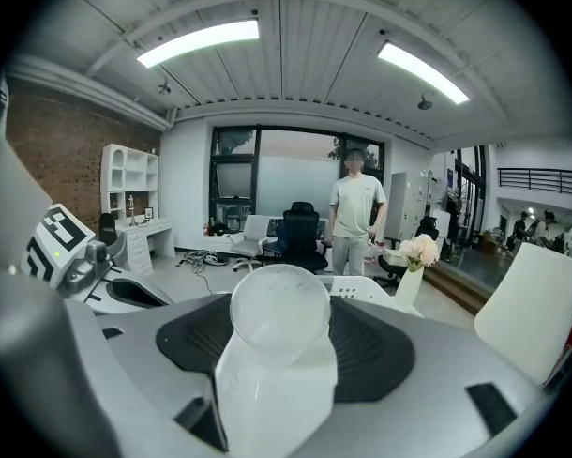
Operator: Please estimate how far the point at (262,97) lies from the point at (348,131). In centimeters, please. A rough figure will do. Number only.
Robot: 173
Operator: Distance of the point at (323,221) from the lens? In centimeters, please. A rough figure will do. Number only.
Robot: 266
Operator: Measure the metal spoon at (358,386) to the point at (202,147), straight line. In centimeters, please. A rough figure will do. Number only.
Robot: Not in this picture
